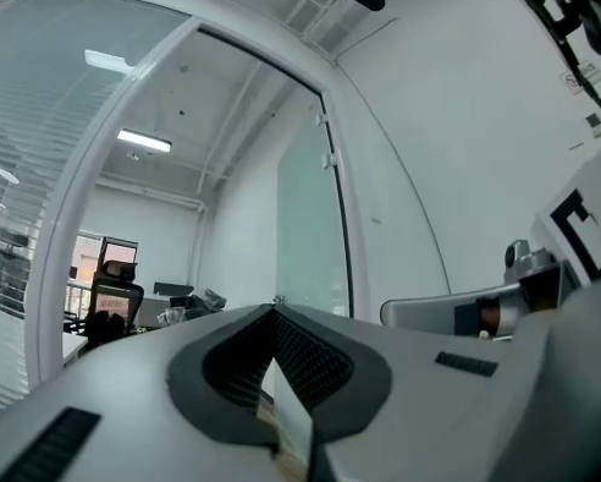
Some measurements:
I need to know: is the spot at (x=198, y=252) over 7 meters from the camera? Return JSON.
Answer:
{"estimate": false}
What's the camera's distance to the spot at (x=152, y=98)? I need it in metres. Return JSON.
Answer:
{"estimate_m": 1.80}
The spot at (x=187, y=195): less than 5 meters from camera? Return JSON.
Answer:
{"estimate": true}
Depth reading at the spot at (x=175, y=88)? I need it in metres. Return JSON.
Answer:
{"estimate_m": 1.77}
